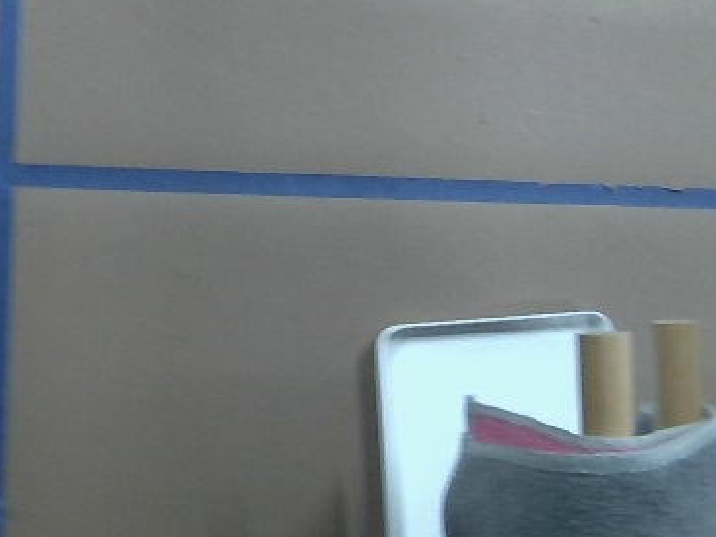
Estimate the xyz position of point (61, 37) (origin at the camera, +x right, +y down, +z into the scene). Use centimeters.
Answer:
(-12.4, -9.6, 37.2)

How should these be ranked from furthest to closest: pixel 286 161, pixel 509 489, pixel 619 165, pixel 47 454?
pixel 619 165, pixel 286 161, pixel 47 454, pixel 509 489

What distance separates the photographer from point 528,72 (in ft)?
1.370

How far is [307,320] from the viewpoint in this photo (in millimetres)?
387

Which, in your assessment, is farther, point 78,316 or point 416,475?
point 416,475

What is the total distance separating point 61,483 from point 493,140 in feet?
0.782

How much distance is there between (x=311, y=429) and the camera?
15.14 inches

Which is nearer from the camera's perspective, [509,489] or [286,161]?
[509,489]

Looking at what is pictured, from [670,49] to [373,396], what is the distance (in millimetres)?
215

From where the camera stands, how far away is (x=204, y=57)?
0.385 metres

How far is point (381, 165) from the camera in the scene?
1.310 feet

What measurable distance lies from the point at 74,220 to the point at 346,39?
141 millimetres

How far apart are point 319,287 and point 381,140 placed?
0.071m

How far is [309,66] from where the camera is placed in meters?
0.395

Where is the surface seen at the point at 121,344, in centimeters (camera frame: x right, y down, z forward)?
(-9.8, 3.1, 36.9)

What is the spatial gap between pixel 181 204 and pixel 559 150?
0.173 metres

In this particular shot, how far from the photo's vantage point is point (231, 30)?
38.8cm

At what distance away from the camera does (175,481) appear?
370mm

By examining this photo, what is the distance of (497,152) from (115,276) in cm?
17.7

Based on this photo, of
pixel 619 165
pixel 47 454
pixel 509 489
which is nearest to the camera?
pixel 509 489

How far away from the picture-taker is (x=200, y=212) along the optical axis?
0.380 metres

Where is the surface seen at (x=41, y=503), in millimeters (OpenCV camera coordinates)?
(-128, 95, 358)

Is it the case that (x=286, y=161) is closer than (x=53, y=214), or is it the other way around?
(x=53, y=214)
